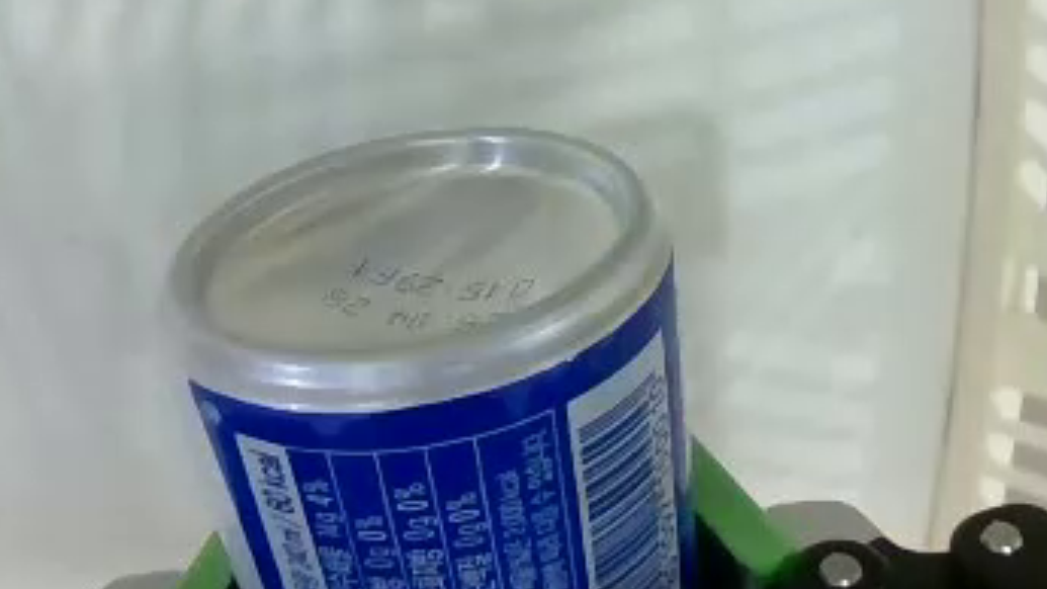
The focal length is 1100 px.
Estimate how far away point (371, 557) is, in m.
0.096
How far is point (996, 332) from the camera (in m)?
0.214
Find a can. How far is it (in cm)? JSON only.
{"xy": [426, 323], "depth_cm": 9.5}
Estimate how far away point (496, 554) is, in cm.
9.6
